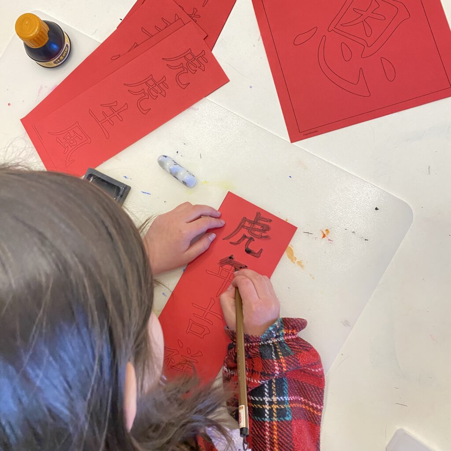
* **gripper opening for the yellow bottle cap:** 32 mm
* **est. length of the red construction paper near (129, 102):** 253 mm
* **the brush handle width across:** 7 mm
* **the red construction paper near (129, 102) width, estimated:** 88 mm
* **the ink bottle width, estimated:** 52 mm
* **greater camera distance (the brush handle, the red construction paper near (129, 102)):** The red construction paper
